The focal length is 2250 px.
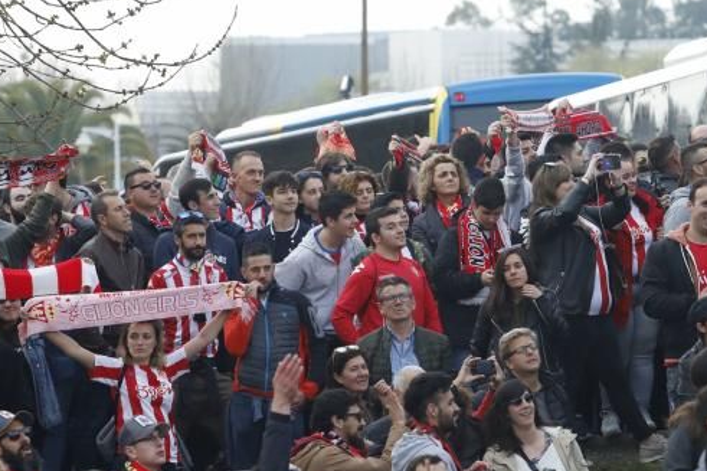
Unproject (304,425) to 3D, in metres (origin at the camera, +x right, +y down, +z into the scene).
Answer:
(-0.30, 1.16, 13.73)

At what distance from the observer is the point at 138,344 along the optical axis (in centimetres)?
1371

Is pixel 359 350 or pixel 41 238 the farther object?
pixel 41 238

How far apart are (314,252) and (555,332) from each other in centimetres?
164

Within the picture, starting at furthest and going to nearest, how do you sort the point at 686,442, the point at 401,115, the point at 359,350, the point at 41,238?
the point at 401,115 → the point at 41,238 → the point at 359,350 → the point at 686,442

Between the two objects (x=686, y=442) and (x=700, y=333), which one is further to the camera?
(x=700, y=333)

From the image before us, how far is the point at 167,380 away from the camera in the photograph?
45.4 feet

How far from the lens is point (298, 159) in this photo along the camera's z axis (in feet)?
109

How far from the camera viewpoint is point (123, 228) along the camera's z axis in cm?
1502

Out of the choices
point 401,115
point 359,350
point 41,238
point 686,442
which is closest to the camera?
point 686,442

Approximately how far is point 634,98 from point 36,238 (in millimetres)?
14975

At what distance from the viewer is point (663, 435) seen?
14.8 meters

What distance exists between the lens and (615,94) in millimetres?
29981

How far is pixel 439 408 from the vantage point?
11.5 m

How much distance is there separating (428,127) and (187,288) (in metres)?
17.8

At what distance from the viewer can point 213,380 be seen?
1415 cm

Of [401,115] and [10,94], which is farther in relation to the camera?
[401,115]

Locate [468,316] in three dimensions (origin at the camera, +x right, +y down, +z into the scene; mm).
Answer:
(780, 546, 15221)

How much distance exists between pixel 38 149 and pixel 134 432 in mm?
2334

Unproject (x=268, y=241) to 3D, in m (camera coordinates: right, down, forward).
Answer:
(-0.55, 0.04, 14.79)

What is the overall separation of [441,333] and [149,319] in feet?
5.95

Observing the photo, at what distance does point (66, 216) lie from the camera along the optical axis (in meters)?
16.7

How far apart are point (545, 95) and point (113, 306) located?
1855 cm
